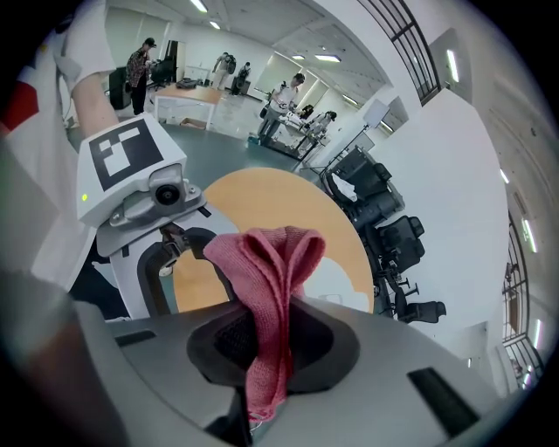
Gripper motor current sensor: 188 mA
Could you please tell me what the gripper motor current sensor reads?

The gripper motor current sensor reads 188 mA.

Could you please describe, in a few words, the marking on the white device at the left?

A black-and-white square marker pattern

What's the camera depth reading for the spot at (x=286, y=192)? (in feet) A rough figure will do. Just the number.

2

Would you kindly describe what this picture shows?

A gripper holds a bunched pinkish-red cloth in a large room, with a round wooden-topped table, a white device with a camera, black chairs and several people in the background.

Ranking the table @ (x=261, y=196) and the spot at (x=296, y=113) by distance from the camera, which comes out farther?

spot at (x=296, y=113)

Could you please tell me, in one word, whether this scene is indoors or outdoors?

Indoors

